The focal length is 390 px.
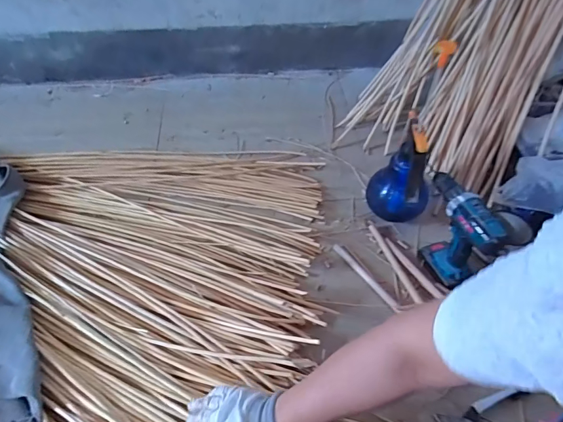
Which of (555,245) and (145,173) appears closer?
(555,245)

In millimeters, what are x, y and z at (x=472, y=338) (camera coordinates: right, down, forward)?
(147, 99, 310)

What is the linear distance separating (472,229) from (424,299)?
0.187 m

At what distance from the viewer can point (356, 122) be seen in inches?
46.73

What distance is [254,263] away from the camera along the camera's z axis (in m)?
0.858

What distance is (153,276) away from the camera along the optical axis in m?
0.789

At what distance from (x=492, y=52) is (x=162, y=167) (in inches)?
34.51

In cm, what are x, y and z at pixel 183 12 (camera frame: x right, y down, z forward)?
(-28.9, -58.3, 111.6)

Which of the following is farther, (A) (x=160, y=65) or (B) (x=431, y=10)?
(A) (x=160, y=65)

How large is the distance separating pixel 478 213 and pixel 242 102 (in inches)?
29.82

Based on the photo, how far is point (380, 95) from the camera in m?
1.188

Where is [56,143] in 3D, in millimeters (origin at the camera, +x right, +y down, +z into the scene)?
(-659, -198, 1084)

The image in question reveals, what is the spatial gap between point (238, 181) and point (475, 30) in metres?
0.708

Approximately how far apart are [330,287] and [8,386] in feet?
2.016

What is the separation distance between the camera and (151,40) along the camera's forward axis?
1158 mm

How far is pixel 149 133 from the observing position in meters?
1.105

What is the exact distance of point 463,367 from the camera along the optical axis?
33.4cm

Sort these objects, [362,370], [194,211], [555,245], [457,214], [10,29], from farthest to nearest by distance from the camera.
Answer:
[10,29], [194,211], [457,214], [362,370], [555,245]

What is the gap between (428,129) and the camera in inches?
43.62

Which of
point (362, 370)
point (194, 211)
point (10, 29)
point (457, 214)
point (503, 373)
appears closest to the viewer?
point (503, 373)

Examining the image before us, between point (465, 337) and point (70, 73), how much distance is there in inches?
51.82

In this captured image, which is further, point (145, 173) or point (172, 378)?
point (145, 173)

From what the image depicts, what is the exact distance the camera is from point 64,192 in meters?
0.937
